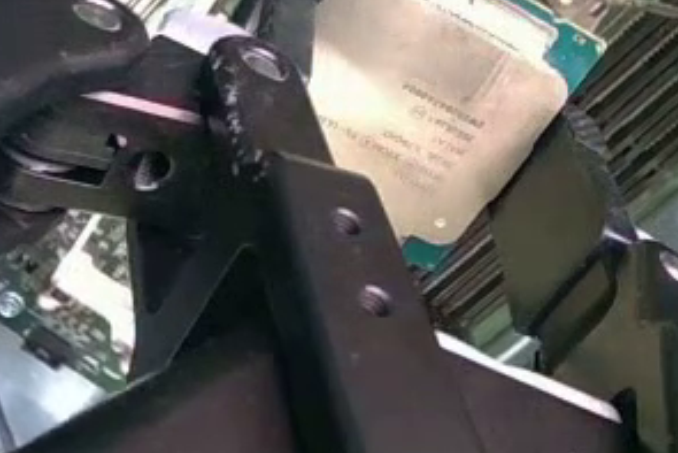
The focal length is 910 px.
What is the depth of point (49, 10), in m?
0.102
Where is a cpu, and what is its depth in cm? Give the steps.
Location: (440, 102)
Opposite edges: (317, 8), (520, 162)
Apparent span = √((520 − 317)² + (162 − 8)²) = 255 px
True span ≈ 4.2 cm
Distance = focal length × true span ÷ apparent span = 910 × 4.2 ÷ 255 = 15.0 cm
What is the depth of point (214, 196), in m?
0.101
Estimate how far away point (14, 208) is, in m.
0.102
